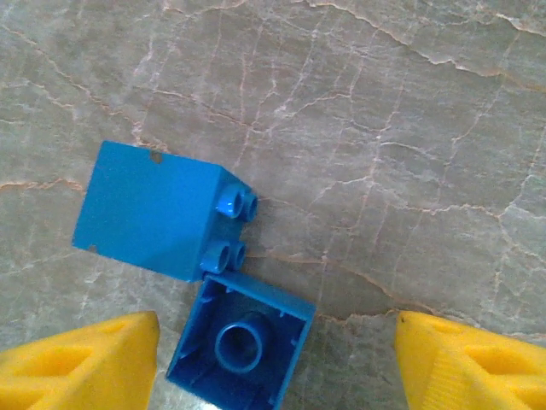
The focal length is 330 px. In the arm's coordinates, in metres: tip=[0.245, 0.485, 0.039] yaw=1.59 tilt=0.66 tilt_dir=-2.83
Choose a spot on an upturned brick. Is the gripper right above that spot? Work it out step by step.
Upturned brick: at (242, 346)
Spot straight below the gripper: (283, 322)
Error right in the image ≈ -0.013 m
Error up in the image ≈ -0.007 m
Image right, in the arm's axes = (cos(yaw), sin(yaw)) = (cos(1.59), sin(1.59)) = (-0.019, 1.000)
Image up, in the arm's axes = (-sin(yaw), cos(yaw)) = (-1.000, -0.019)
Move = error right * image right + error up * image up = -0.013 * (-0.019, 1.000) + (-0.007) * (-1.000, -0.019) = (0.007, -0.013) m
Target = tip + move = (0.245, 0.485) + (0.007, -0.013) = (0.252, 0.472) m
Distance to move = sqrt(0.007^2 + (-0.013)^2) = 0.015 m
Lined up (within 0.02 m)? 0.015 < 0.02, so yes
